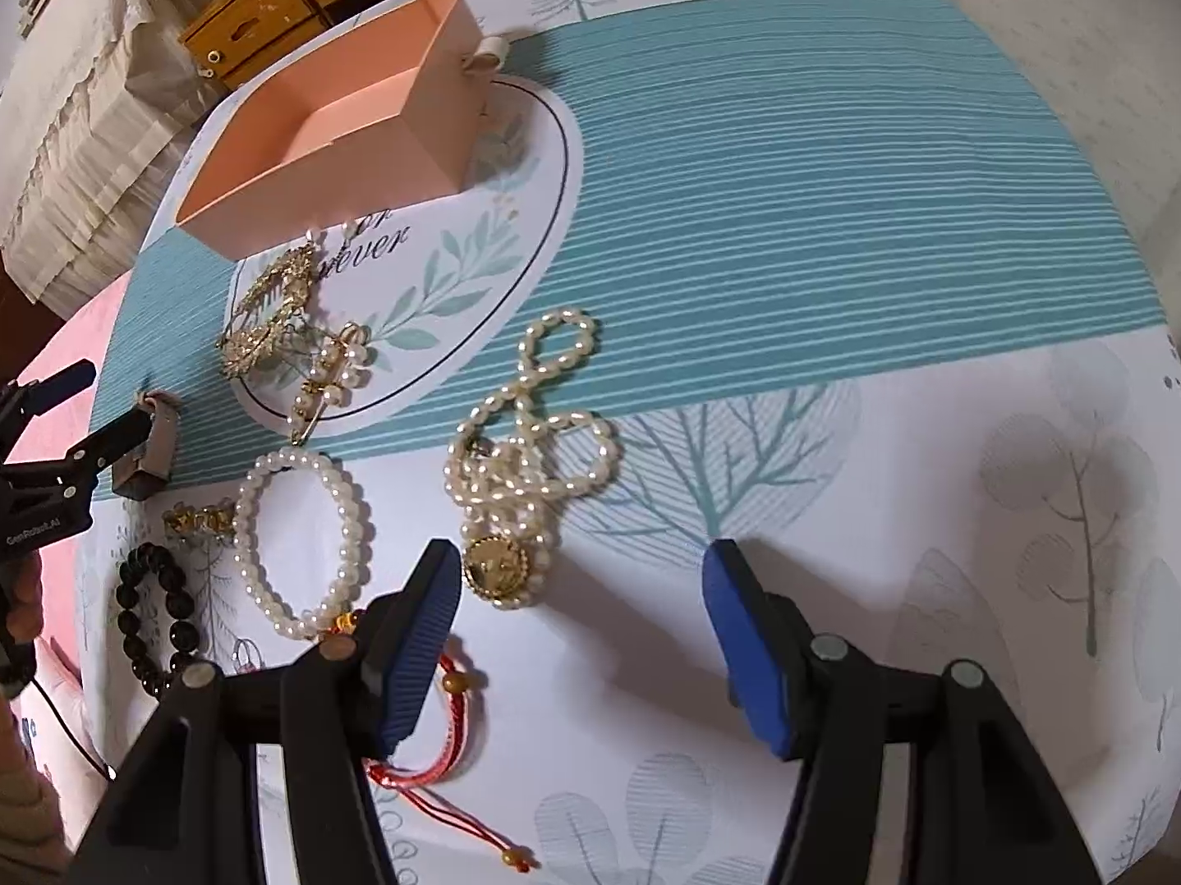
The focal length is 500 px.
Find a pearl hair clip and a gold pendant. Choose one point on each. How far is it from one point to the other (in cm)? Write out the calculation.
Pearl hair clip: at (330, 378), depth ~ 18.2 cm
Gold pendant: at (495, 566), depth ~ 13.9 cm
Difference across the image ~ 9.5 cm
Depth difference = 18.2 - 13.9 = 4.3 cm
Straight-line distance = sqrt(difference across the image**2 + depth difference**2) = sqrt(9.5**2 + 4.3**2) = 10.4 cm
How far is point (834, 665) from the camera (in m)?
0.068
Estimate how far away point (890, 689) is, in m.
0.063
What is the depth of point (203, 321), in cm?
23.0
